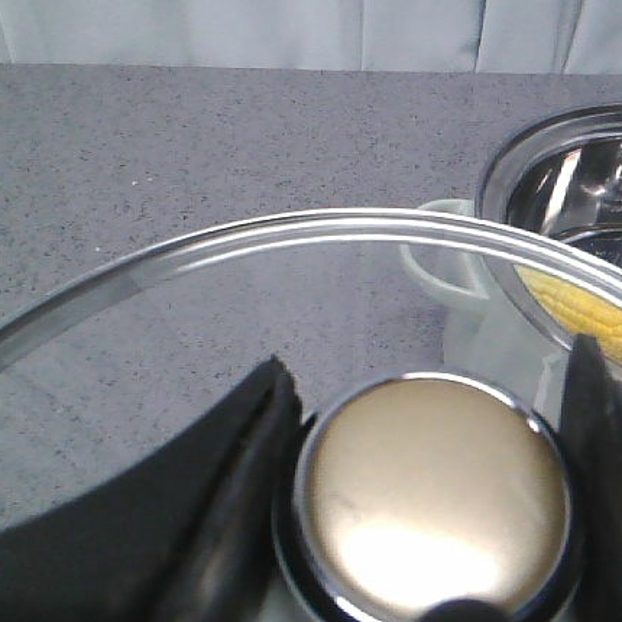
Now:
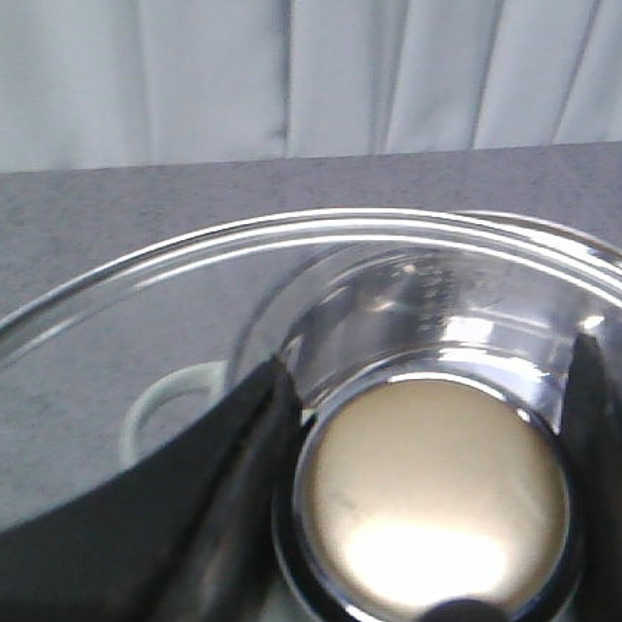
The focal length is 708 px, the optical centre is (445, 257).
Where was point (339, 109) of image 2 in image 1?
[530, 26]
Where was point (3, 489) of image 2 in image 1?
[265, 304]
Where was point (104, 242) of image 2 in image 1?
[327, 129]
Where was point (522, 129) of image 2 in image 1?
out of view
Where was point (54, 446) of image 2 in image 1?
[300, 278]
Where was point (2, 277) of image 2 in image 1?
[249, 149]
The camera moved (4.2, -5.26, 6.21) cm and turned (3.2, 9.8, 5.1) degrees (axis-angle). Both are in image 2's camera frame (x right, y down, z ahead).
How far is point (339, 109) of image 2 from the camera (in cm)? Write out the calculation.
Match in image 1: (530, 26)
Lens distortion: small
With the camera's turn undone = (530, 26) rotated by (-3.2, -9.8, -5.1) degrees = (389, 69)
Shift in x = 389 - 339 = 50 px
Pixels from centre = 389 - 445 = -56 px
Depth = (focal length · move right - pixels from centre · move ahead) / shift = (708 · 4.2 - (-56) · 6.21) / 50 = (2973.6 - (-347.76)) / 50 = 3321.36 / 50 = 66.4 cm
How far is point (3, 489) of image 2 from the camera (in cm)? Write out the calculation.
Match in image 1: (265, 304)
Lens distortion: small
With the camera's turn undone = (265, 304) rotated by (-3.2, -9.8, -5.1) degrees = (135, 371)
Shift in x = 135 - 3 = 132 px
Pixels from centre = 135 - 445 = -310 px
Depth = (focal length · move right - pixels from centre · move ahead) / shift = (708 · 4.2 - (-310) · 6.21) / 132 = (2973.6 - (-1925.1)) / 132 = 4898.7 / 132 = 37.1 cm
